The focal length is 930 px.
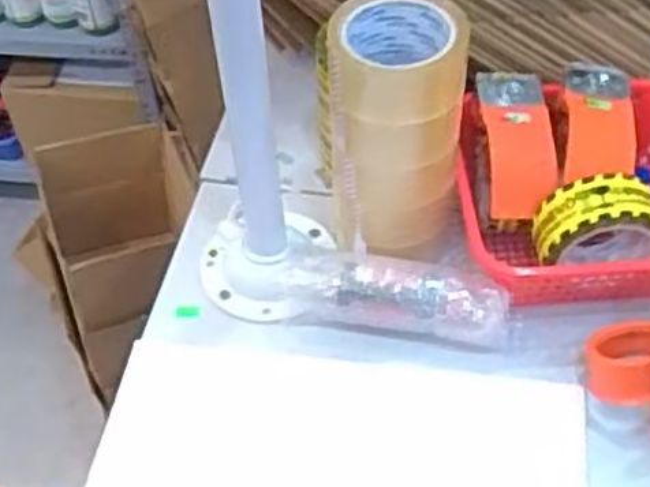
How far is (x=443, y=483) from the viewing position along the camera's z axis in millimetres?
752

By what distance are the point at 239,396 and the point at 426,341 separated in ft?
0.544

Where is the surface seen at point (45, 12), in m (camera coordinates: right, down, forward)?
(-0.465, -0.383, 1.566)

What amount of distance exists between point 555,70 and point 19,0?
101.9 centimetres

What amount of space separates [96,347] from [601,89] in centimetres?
60.0

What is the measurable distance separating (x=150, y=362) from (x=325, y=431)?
160 mm

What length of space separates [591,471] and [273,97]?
0.498m

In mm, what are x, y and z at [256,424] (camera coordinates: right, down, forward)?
(-59, 155, 788)

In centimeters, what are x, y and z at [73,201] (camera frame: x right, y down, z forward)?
(-29.6, -4.9, 109.4)

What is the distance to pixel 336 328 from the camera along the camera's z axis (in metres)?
0.786

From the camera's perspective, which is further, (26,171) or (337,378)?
(26,171)

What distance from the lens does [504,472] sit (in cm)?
73.6

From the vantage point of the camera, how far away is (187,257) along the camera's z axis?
865mm

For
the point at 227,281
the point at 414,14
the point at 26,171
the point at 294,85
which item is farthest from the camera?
the point at 26,171

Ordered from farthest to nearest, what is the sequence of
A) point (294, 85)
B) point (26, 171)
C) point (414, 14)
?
point (26, 171)
point (294, 85)
point (414, 14)

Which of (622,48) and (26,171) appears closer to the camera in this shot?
(622,48)

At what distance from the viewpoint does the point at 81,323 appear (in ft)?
3.455

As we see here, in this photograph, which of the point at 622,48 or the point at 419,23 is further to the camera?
the point at 622,48

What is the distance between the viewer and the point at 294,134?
3.103ft

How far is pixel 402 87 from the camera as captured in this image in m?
0.685

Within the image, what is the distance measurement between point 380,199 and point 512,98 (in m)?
0.185

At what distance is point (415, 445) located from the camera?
30.11 inches

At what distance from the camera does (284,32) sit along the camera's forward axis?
0.982m
